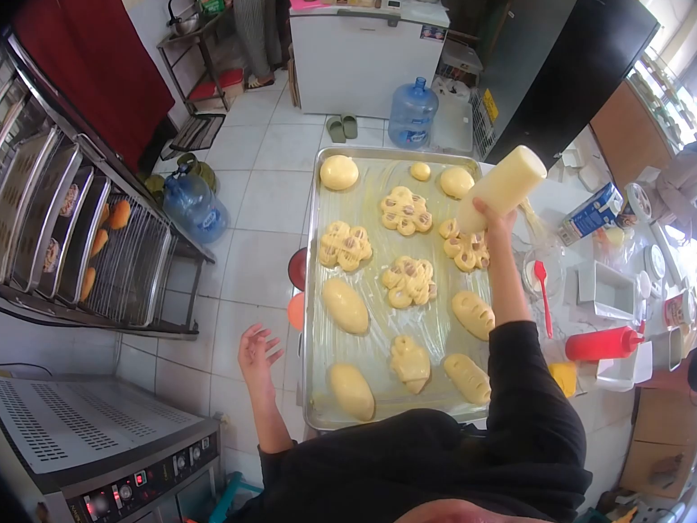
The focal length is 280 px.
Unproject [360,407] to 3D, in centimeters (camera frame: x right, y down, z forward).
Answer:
(1.9, 26.5, 45.3)

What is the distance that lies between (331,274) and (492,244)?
31.1cm

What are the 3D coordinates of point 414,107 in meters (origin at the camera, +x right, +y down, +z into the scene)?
(0.354, -0.845, 1.312)

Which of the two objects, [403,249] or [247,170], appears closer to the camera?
[403,249]

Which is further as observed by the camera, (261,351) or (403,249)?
(403,249)

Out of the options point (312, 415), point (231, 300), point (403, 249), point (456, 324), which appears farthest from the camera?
point (231, 300)

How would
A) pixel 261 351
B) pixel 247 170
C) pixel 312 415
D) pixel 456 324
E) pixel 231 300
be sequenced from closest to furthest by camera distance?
pixel 261 351, pixel 312 415, pixel 456 324, pixel 231 300, pixel 247 170

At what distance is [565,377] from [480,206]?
419 mm

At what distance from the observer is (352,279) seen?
54.3 cm

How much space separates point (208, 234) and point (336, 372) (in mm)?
1136

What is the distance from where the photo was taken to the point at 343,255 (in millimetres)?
530

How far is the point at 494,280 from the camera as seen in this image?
0.442m

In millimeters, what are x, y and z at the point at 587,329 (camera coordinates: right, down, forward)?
(606, 179, 492)

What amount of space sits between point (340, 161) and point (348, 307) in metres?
0.312

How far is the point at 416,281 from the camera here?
507 mm

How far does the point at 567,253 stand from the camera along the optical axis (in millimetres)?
555

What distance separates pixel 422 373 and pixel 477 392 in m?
0.120

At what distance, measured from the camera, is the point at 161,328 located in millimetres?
925

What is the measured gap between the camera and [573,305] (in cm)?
51.0

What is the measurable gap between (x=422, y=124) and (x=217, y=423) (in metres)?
1.882

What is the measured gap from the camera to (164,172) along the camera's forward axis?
152.8cm

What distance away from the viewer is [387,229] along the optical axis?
0.574 meters
